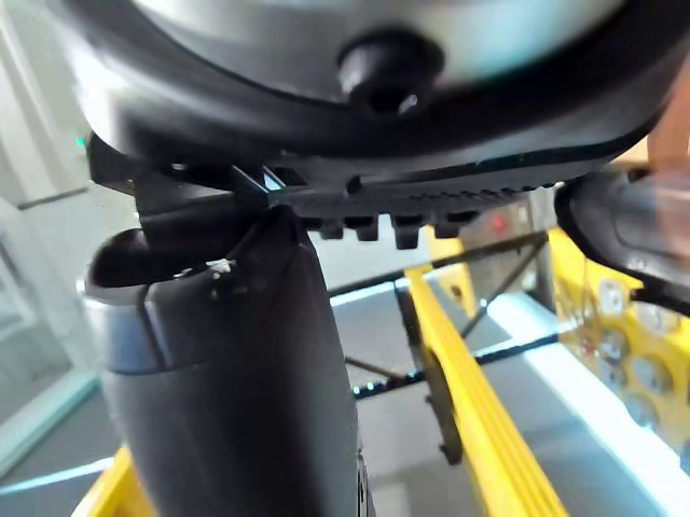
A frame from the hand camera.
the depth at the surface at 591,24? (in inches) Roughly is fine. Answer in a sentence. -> In camera coordinates, the surface at 591,24 has a depth of 2 in.
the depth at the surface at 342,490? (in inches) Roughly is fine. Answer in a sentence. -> In camera coordinates, the surface at 342,490 has a depth of 3 in.
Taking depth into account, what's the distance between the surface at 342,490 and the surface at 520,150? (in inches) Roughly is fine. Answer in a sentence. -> Measured in 3D, the distance from the surface at 342,490 to the surface at 520,150 is 3 in.
